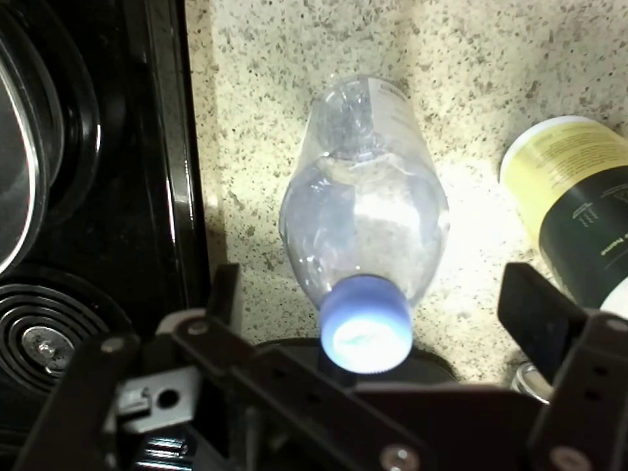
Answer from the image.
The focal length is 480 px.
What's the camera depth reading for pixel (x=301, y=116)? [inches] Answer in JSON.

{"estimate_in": 15.0}

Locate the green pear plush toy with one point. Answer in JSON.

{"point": null}

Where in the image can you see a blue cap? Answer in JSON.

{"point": [367, 324]}

